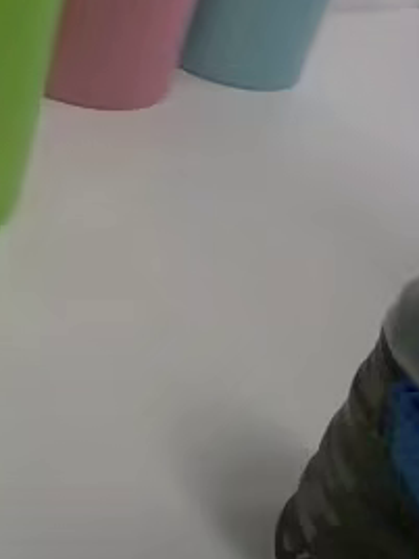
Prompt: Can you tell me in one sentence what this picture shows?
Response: A pale, smooth surface with the lower parts of green, pink and blue-grey objects along the top and left, and a dark, ridged object with a bright blue patch at the lower right.

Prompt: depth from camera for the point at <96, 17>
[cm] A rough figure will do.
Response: 57

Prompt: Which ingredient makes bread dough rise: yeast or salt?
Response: Yeast

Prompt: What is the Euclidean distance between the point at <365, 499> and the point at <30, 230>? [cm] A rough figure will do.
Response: 26

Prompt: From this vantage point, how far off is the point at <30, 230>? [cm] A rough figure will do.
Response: 47

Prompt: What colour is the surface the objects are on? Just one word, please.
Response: White

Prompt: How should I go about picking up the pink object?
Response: Grip it gently around its sides and lift it straight up, taking care not to knock the objects beside it.

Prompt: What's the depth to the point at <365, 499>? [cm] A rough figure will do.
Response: 29

